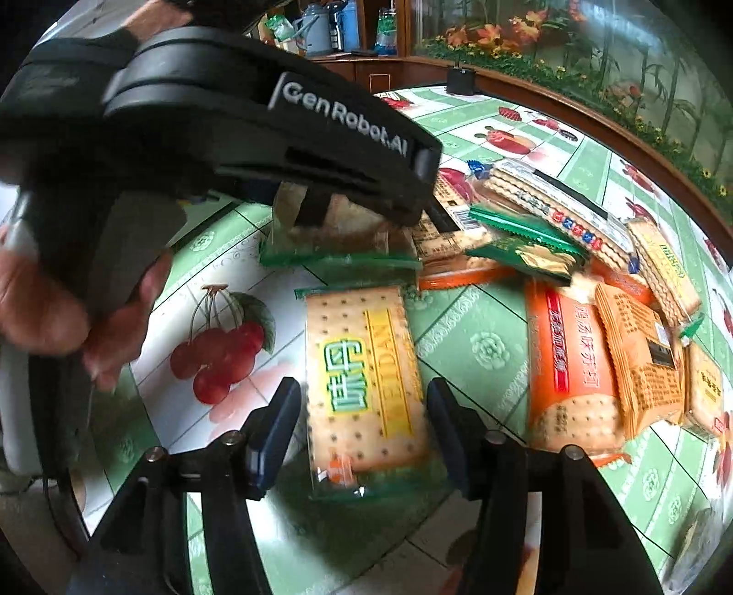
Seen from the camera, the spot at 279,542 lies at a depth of 87 millimeters.
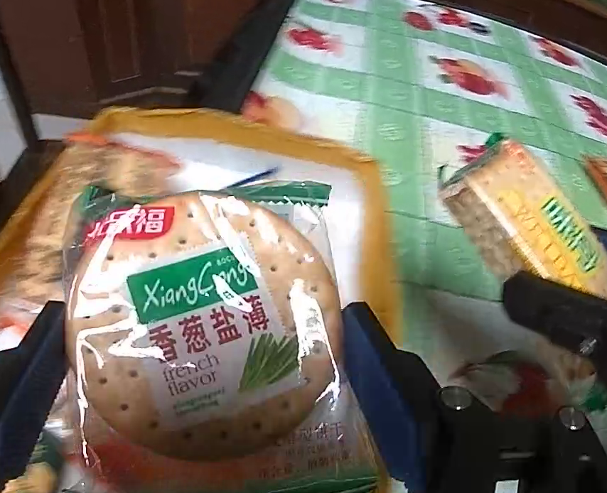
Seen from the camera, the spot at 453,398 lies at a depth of 83 millimeters.
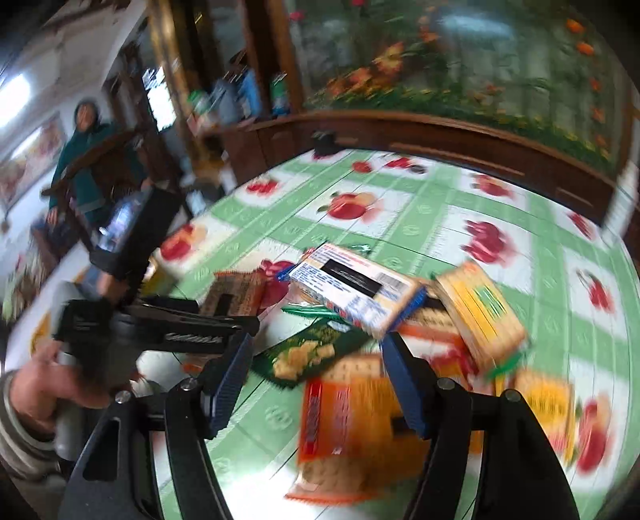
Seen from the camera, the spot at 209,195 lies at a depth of 2082 millimeters.
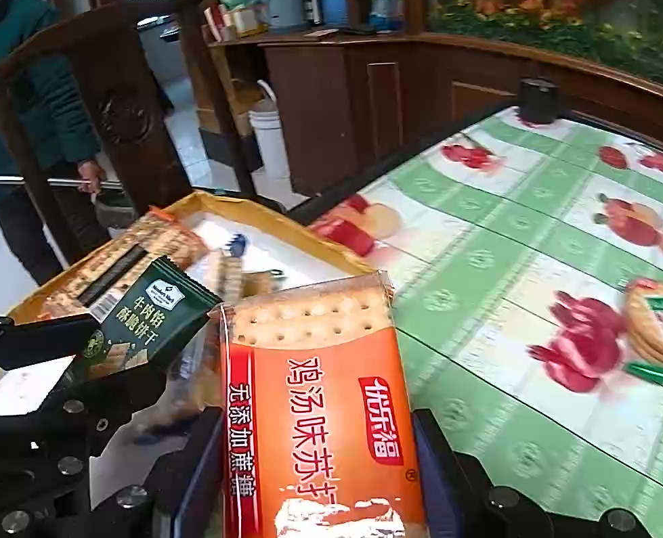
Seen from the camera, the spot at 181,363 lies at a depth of 167 millimeters.
